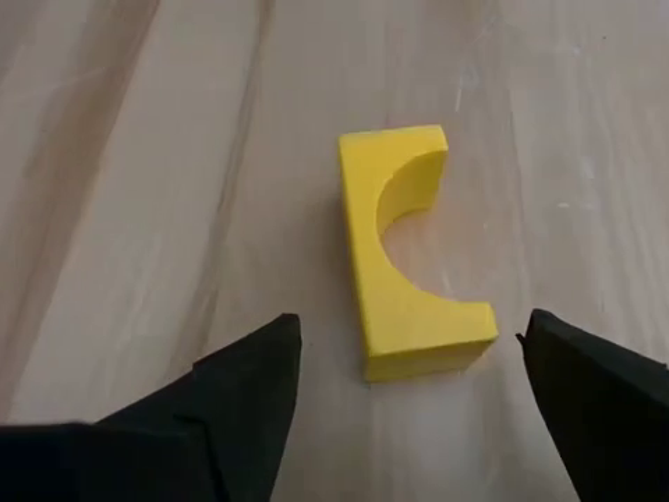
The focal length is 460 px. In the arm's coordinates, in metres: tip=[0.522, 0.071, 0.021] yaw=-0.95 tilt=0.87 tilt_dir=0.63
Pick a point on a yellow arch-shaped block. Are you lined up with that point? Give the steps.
Yellow arch-shaped block: at (403, 318)
Spot straight below the gripper: (418, 329)
Offset right in the picture: about -0.004 m
Offset up in the picture: about -0.001 m
Picture right, in the arm's axes = (cos(yaw), sin(yaw)) = (cos(-0.95), sin(-0.95)) = (0.582, -0.813)
Picture up, in the arm's axes = (-sin(yaw), cos(yaw)) = (0.813, 0.582)
Move = offset right * picture right + offset up * picture up = -0.004 * (0.582, -0.813) + (-0.001) * (0.813, 0.582) = (-0.003, 0.003) m
Target = tip + move = (0.522, 0.071) + (-0.003, 0.003) = (0.519, 0.074) m
Distance to move = sqrt((-0.003)^2 + 0.003^2) = 0.004 m
Lined up (within 0.02 m)? 0.004 < 0.02, so yes
